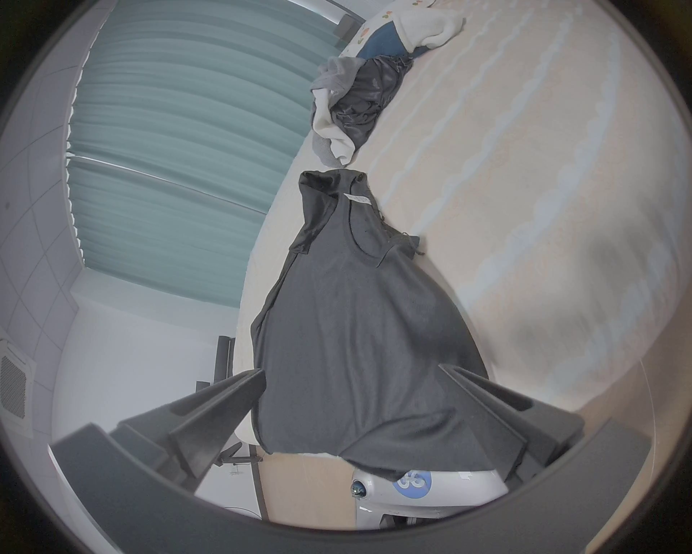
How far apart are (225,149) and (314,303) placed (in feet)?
5.39

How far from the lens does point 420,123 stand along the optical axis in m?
0.19

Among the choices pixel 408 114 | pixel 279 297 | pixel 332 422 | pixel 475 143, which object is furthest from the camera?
pixel 279 297

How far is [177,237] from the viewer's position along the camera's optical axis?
5.023 feet

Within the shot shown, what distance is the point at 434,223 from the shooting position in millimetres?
150

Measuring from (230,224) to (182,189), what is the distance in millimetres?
568

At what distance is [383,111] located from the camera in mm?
283

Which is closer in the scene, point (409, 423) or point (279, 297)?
point (409, 423)

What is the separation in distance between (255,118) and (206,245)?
1348 millimetres

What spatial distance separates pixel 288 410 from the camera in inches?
10.86

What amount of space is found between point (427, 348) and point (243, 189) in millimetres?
1827

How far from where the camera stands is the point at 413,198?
177mm

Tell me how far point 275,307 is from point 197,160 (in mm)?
1607

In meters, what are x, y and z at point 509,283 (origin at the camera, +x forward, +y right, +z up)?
(0.092, 0.100, -0.004)

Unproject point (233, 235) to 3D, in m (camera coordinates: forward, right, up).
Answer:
(1.720, -1.158, 0.425)

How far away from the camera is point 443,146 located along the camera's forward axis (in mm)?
156

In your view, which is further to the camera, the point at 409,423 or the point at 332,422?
the point at 332,422

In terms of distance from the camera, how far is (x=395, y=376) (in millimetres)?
137

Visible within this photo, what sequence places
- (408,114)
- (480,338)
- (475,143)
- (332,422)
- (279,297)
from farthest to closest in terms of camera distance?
(279,297)
(408,114)
(332,422)
(475,143)
(480,338)

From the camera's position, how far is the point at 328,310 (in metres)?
0.25

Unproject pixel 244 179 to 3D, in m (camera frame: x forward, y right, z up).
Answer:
(1.378, -0.875, 0.838)

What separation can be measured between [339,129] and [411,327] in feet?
1.15

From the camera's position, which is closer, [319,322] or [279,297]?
[319,322]
